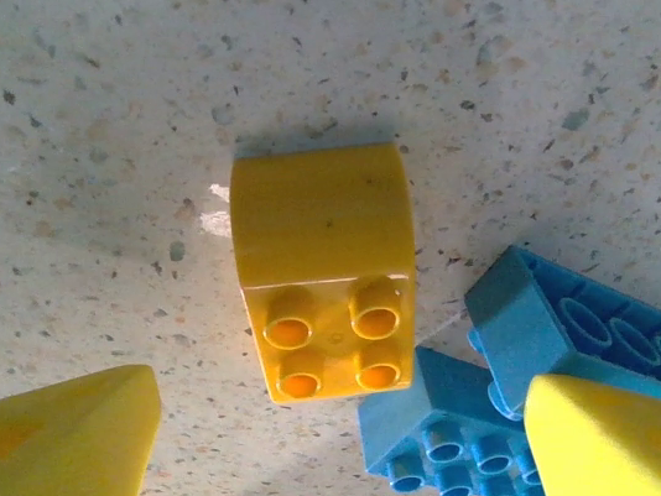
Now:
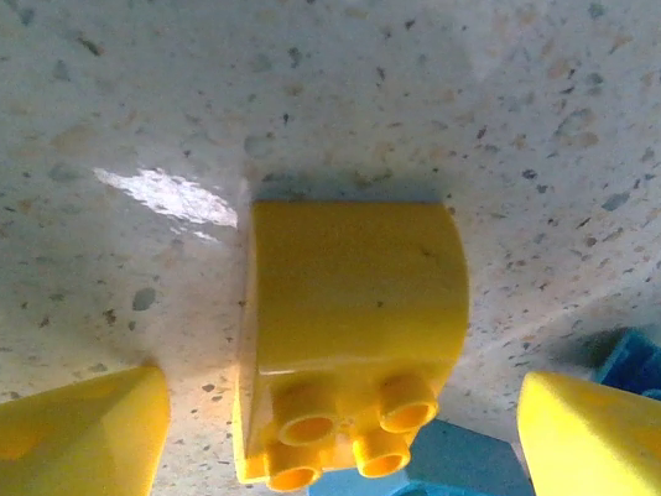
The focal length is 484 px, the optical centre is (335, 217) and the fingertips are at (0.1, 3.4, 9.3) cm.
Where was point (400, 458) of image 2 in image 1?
[393, 371]
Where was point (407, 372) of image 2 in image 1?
[370, 284]
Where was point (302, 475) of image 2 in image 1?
[307, 383]
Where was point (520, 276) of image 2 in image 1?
[503, 207]
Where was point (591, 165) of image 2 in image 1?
[528, 87]
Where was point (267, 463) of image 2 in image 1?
[278, 373]
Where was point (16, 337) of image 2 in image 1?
[98, 287]
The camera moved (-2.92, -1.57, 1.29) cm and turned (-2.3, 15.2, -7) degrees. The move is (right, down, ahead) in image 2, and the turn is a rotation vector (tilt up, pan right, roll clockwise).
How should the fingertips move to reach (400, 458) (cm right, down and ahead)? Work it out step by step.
Same point in image 1: (393, 371)
Lens distortion: small
Corrected for the turn = (393, 371) rotated by (2.3, -15.2, 7) degrees = (246, 349)
Disparity in x = 246 − 400 = -154 px
Pixels from centre = 246 − 335 = -89 px
Depth = (focal length × move right − pixels from centre × move ahead) / disparity = (484 × (-2.92) − (-89) × 1.29) / (-154) = (-1413.28 − (-114.81)) / (-154) = -1298.47 / (-154) = 8.4 cm
Right of the camera = (x − centre x) × depth / focal length = (400 − 335) × 8.4 / 484 = 1.1 cm
Down from the camera = (y − centre y) × depth / focal length = (458 − 217) × 8.4 / 484 = 4.2 cm
From the fingertips = (right, down, depth) − fingertips = (1.1, 4.2, 8.4) − (0.1, 3.4, 9.3) = (1.0, 0.8, -0.9) cm
Would closing now pinch that exact spot? yes
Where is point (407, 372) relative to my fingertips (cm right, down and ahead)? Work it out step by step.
Same point in image 1: (370, 284)
Lens distortion: small
Corrected for the turn = (370, 284) rotated by (2.3, -15.2, 7) degrees = (233, 261)
Disparity in x = 233 − 407 = -174 px
Pixels from centre = 233 − 335 = -102 px
Depth = (focal length × move right − pixels from centre × move ahead) / disparity = (484 × (-2.92) − (-102) × 1.29) / (-174) = (-1413.28 − (-131.58)) / (-174) = -1281.7 / (-174) = 7.4 cm
Right of the camera = (x − centre x) × depth / focal length = (407 − 335) × 7.4 / 484 = 1.1 cm
Down from the camera = (y − centre y) × depth / focal length = (372 − 217) × 7.4 / 484 = 2.4 cm
From the fingertips = (right, down, depth) − fingertips = (1.1, 2.4, 7.4) − (0.1, 3.4, 9.3) = (1.0, -1.0, -1.9) cm
Would closing now pinch that exact spot? maybe
